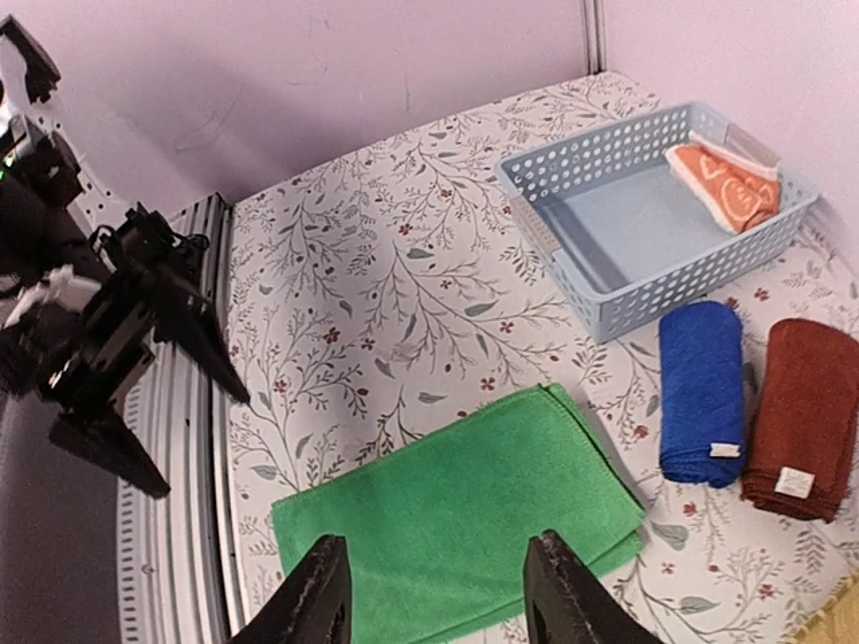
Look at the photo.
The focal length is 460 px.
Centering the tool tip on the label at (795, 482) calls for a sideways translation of 25 cm right.
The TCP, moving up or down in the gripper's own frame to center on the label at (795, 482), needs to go 11 cm down.
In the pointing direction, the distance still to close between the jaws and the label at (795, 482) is 10 cm.
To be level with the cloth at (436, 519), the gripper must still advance 17 cm.
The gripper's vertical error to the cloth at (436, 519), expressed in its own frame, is 19 cm down.
